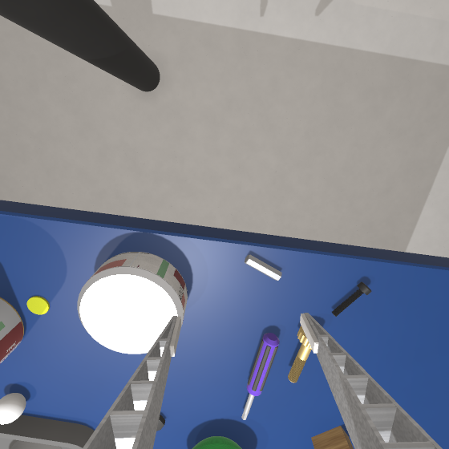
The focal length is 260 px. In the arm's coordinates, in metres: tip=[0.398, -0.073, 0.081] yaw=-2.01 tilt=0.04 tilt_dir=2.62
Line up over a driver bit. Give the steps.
Driver bit: pixel (263, 267)
Where the gripper would land: (234, 258)
Gap right in the picture: about 0.025 m
Gap up in the picture: about -0.004 m
Picture right, in the arm's axes = (cos(yaw), sin(yaw)) = (cos(-2.01), sin(-2.01)) = (-0.425, -0.905)
Picture up, in the arm's axes = (-sin(yaw), cos(yaw)) = (0.905, -0.425)
Move = gap right * picture right + gap up * picture up = 0.025 * (-0.425, -0.905) + (-0.004) * (0.905, -0.425) = (-0.014, -0.021) m
Goal = tip + move = (0.398, -0.073) + (-0.014, -0.021) = (0.384, -0.094) m
Length of the move = sqrt((-0.014)^2 + (-0.021)^2) = 0.025 m
Lined up before moving (within 0.02 m)? 0.025 >= 0.02, so no
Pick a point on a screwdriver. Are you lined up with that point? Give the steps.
Screwdriver: pixel (260, 369)
Where the gripper would land: (234, 258)
Gap right in the picture: about 0.024 m
Gap up in the picture: about -0.110 m
Picture right, in the arm's axes = (cos(yaw), sin(yaw)) = (cos(-2.01), sin(-2.01)) = (-0.425, -0.905)
Picture up, in the arm's axes = (-sin(yaw), cos(yaw)) = (0.905, -0.425)
Move = gap right * picture right + gap up * picture up = 0.024 * (-0.425, -0.905) + (-0.110) * (0.905, -0.425) = (-0.110, 0.025) m
Goal = tip + move = (0.398, -0.073) + (-0.110, 0.025) = (0.288, -0.048) m
Length of the move = sqrt((-0.110)^2 + 0.025^2) = 0.113 m
Lined up (within 0.02 m)? 0.113 >= 0.02, so no
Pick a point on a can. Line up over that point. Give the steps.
Can: pixel (131, 301)
Where the gripper would land: (234, 258)
Gap right in the picture: about -0.081 m
Gap up in the picture: about -0.017 m
Picture right, in the arm's axes = (cos(yaw), sin(yaw)) = (cos(-2.01), sin(-2.01)) = (-0.425, -0.905)
Picture up, in the arm's axes = (-sin(yaw), cos(yaw)) = (0.905, -0.425)
Move = gap right * picture right + gap up * picture up = -0.081 * (-0.425, -0.905) + (-0.017) * (0.905, -0.425) = (0.019, 0.081) m
Goal = tip + move = (0.398, -0.073) + (0.019, 0.081) = (0.417, 0.008) m
Length of the move = sqrt(0.019^2 + 0.081^2) = 0.083 m
Lined up before moving (within 0.02 m)? 0.083 >= 0.02, so no
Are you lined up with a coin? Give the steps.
Coin: pixel (38, 305)
Where the gripper would land: (234, 258)
Gap right in the picture: about -0.183 m
Gap up in the picture: about -0.042 m
Picture right, in the arm's axes = (cos(yaw), sin(yaw)) = (cos(-2.01), sin(-2.01)) = (-0.425, -0.905)
Picture up, in the arm's axes = (-sin(yaw), cos(yaw)) = (0.905, -0.425)
Move = gap right * picture right + gap up * picture up = -0.183 * (-0.425, -0.905) + (-0.042) * (0.905, -0.425) = (0.040, 0.183) m
Goal = tip + move = (0.398, -0.073) + (0.040, 0.183) = (0.438, 0.110) m
Length of the move = sqrt(0.040^2 + 0.183^2) = 0.187 m
Lined up (within 0.02 m)? 0.187 >= 0.02, so no
